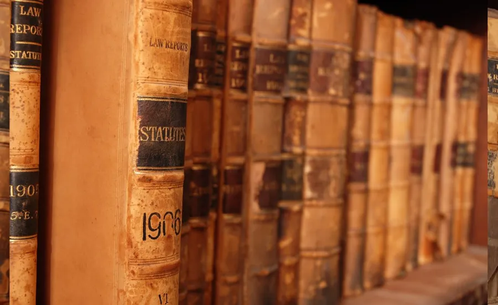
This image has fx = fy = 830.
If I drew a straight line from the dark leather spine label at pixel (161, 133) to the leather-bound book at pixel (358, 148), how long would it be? 26.3 centimetres
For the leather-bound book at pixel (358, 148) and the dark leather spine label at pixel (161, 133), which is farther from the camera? the leather-bound book
